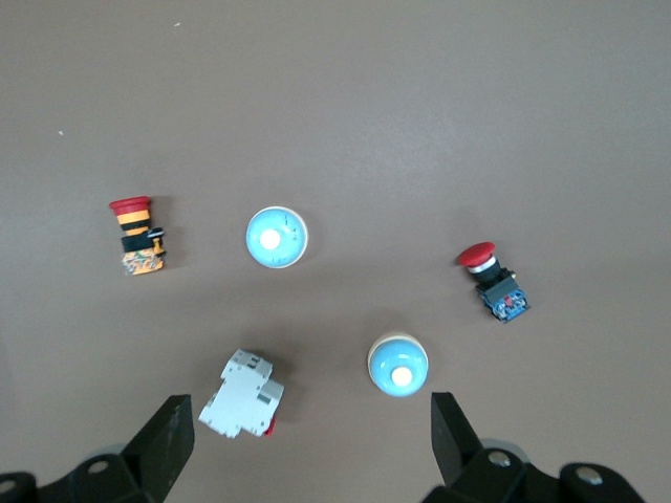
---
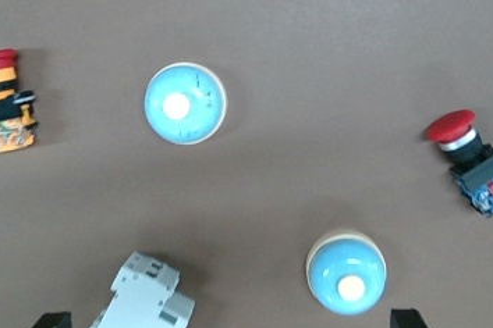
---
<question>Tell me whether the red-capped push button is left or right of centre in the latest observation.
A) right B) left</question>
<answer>A) right</answer>
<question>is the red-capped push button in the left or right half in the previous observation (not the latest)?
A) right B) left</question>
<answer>A) right</answer>
